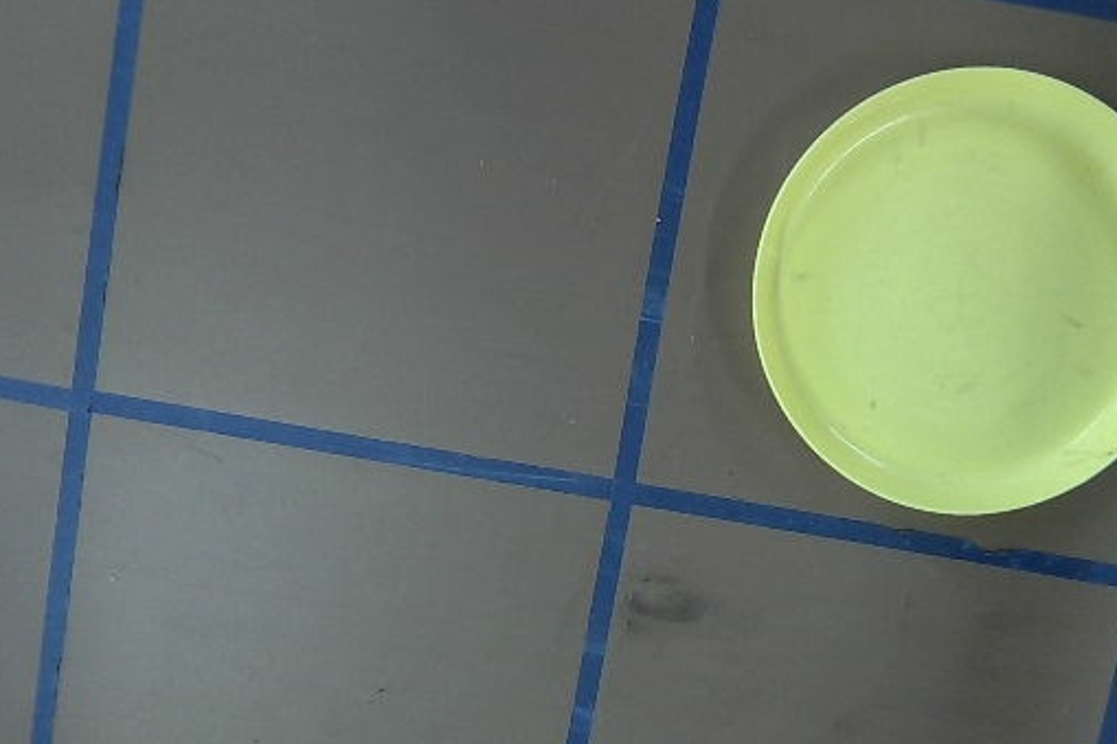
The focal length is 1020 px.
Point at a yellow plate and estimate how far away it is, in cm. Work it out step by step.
Location: (975, 275)
Endpoints: (974, 69), (974, 512)
Apparent size = 512 − 69 = 443 px
Actual size ≈ 18.4 cm
Distance from the camera = focal length × actual size / apparent size = 1020 × 18.4 / 443 = 42.4 cm
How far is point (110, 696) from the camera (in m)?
0.461
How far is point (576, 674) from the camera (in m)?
0.457
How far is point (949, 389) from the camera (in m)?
0.436
